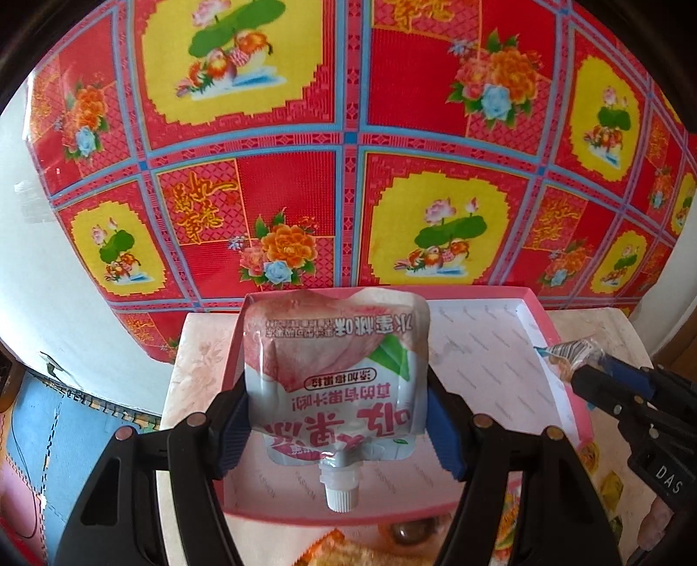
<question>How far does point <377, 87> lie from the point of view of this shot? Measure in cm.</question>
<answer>about 11.5 cm</answer>
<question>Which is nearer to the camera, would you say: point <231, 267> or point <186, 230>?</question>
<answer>point <186, 230></answer>
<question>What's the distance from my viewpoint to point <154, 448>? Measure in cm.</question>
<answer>about 5.9 cm</answer>
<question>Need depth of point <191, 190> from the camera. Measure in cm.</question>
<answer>about 15.7 cm</answer>
